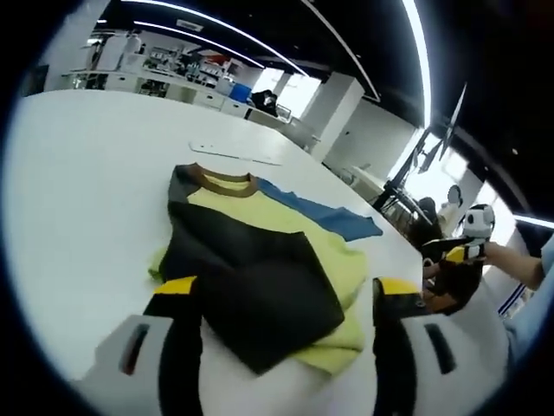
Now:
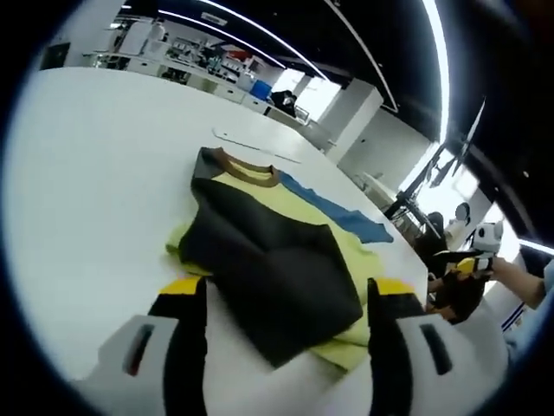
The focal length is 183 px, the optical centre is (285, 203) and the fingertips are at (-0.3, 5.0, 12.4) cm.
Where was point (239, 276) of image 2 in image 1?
[214, 295]
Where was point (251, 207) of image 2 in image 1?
[223, 226]
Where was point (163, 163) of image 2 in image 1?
[140, 185]
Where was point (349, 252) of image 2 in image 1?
[330, 255]
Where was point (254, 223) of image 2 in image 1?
[227, 241]
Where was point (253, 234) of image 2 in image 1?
[226, 253]
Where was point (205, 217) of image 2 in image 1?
[179, 241]
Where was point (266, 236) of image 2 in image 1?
[239, 252]
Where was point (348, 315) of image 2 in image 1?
[329, 320]
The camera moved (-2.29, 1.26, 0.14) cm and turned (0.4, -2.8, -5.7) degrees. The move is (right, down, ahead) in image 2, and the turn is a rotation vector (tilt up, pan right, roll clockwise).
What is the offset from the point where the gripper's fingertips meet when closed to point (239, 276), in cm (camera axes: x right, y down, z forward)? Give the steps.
Match in image 1: (214, 295)
Lens distortion: too large to triangulate
Depth by eye: about 12.1 cm
Right of the camera: about -3.3 cm
Down from the camera: about 5.2 cm
From the fingertips = (right, down, depth) - fingertips = (-3.3, 5.2, 12.1) - (-0.3, 5.0, 12.4) = (-3.0, 0.2, -0.3) cm
Is that point where the fingertips would close? maybe
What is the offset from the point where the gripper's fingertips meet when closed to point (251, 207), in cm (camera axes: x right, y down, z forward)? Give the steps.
Match in image 1: (223, 226)
Lens distortion: too large to triangulate
Depth by eye: about 16.6 cm
Right of the camera = (x - centre x) * depth / focal length = (251 - 285) * 16.6 / 183 = -3.1 cm
Down from the camera = (y - centre y) * depth / focal length = (207 - 203) * 16.6 / 183 = 0.4 cm
From the fingertips = (right, down, depth) - fingertips = (-3.1, 0.4, 16.6) - (-0.3, 5.0, 12.4) = (-2.8, -4.6, 4.2) cm
Is that point where the fingertips would close? no
